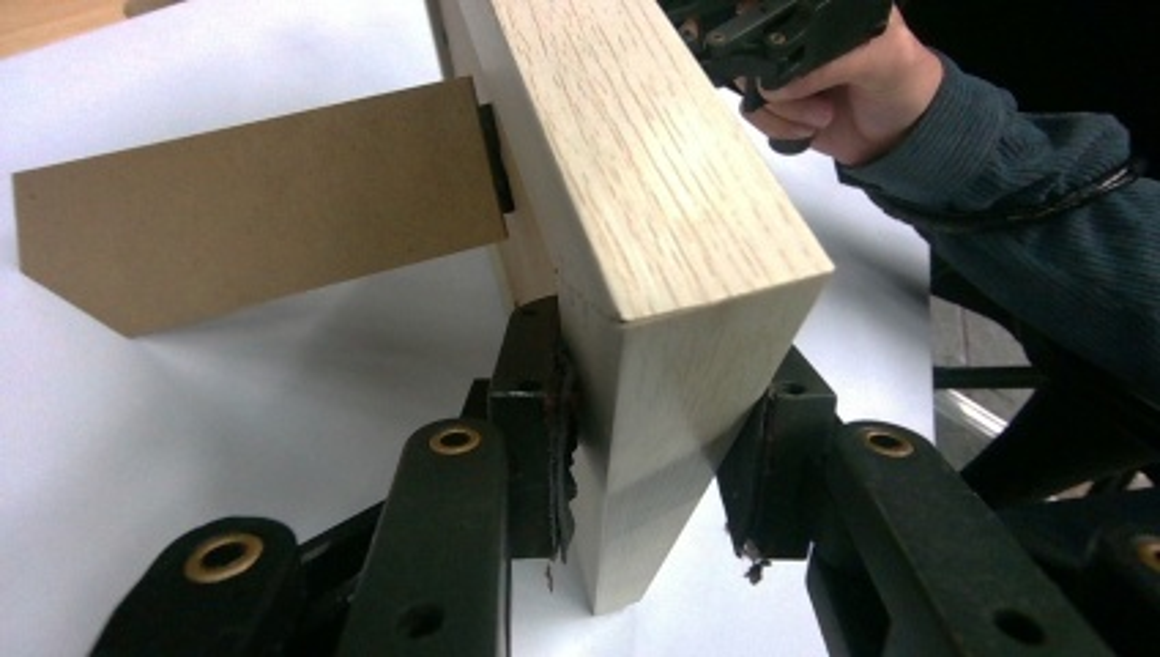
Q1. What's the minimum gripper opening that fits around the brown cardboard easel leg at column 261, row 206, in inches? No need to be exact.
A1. About 2 in, judging by the image.

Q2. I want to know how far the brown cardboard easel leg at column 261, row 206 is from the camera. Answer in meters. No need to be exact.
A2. It's about 0.18 m away.

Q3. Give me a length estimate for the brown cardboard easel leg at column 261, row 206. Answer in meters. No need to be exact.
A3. close to 0.16 m

